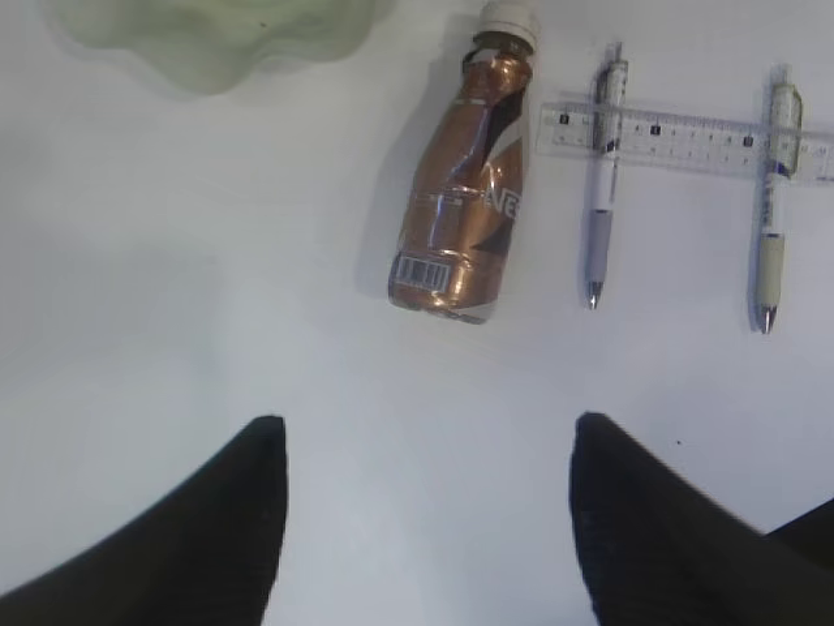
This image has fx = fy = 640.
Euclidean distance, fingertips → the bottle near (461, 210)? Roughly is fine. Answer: around 21 centimetres
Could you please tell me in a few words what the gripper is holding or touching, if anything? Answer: Nothing; it appears empty.
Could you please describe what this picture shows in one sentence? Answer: A white surface seen from above holds a brown-labelled bottle with a white cap, two pens lying across a clear ruler, and part of a pale green object, with two dark gripper fingers at the bottom.
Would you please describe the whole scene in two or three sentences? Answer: The camera looks down on a white surface, with two dark gripper fingers spread apart at the lower left and lower right. A small bottle with a shiny brown label and a white cap lies near the top centre, and a pale green object with a wavy edge is partly visible at the upper left. On the right, two pens lie across a transparent ruler, and a dark shape shows at the lower right edge.
